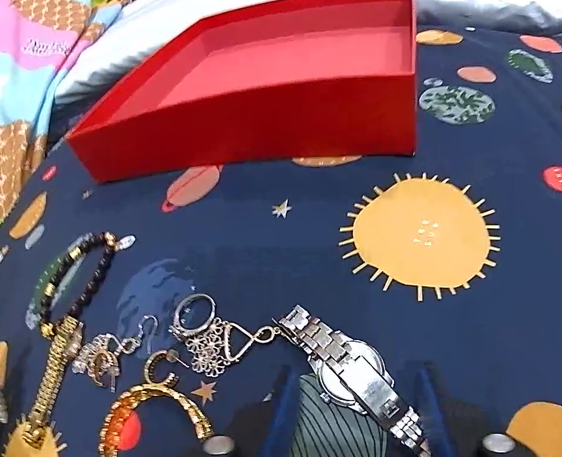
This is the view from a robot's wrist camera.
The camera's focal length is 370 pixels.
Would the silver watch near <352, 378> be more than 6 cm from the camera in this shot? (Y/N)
Y

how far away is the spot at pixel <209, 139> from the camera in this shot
21.4 cm

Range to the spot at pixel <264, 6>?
35.5 cm

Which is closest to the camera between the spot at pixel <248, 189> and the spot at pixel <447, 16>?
The spot at pixel <248, 189>

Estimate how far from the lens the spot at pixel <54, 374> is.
16.3 cm

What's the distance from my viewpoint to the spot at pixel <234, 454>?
7.1 cm

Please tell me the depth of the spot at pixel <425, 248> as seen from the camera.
14.7 cm

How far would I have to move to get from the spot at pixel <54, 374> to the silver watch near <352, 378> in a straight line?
16.1 cm

